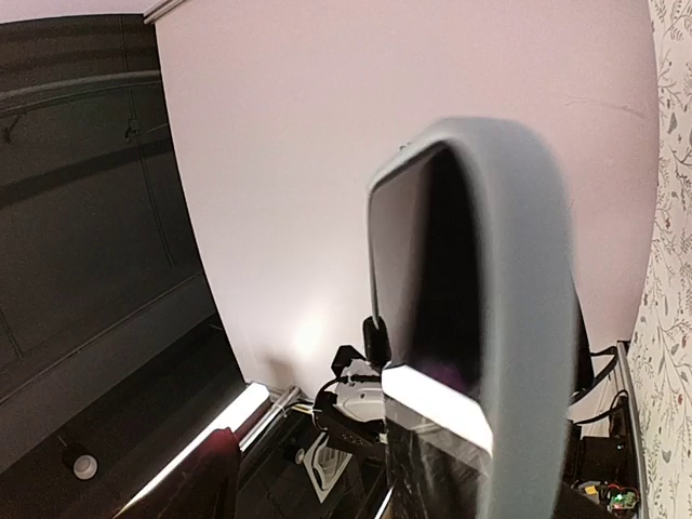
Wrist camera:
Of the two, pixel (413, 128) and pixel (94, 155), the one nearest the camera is pixel (413, 128).
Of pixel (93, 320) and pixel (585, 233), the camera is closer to pixel (585, 233).
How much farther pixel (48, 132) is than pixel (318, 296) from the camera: 1.06 m.
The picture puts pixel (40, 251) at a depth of 1.86 m.
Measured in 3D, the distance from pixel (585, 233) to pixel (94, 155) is 2.88 m.
